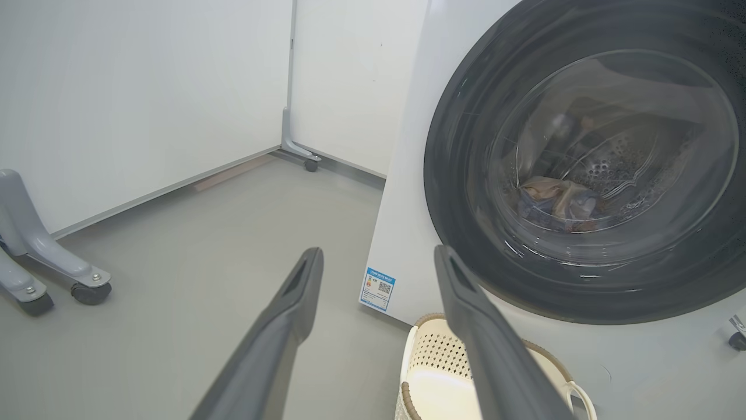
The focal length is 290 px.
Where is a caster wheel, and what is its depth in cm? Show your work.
Pixel: (89, 295)
Edge pixels: (71, 294), (108, 294)
Span in pixels = 108 − 71 = 37 px
Real span ≈ 6.3 cm
Distance from the camera = focal length × real span / span in pixels = 290 × 6.3 / 37 = 49.4 cm
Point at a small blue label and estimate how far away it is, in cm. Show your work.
Pixel: (379, 282)
Edge pixels: (364, 285), (391, 293)
Span in pixels = √((391 − 364)² + (293 − 285)²) = 28 px
Real span ≈ 5.8 cm
Distance from the camera = focal length × real span / span in pixels = 290 × 5.8 / 28 = 60.1 cm
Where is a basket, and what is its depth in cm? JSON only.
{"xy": [436, 397], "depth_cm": 49.9}
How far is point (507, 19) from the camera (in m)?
0.296
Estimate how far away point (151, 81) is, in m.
0.628
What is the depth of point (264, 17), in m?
0.826
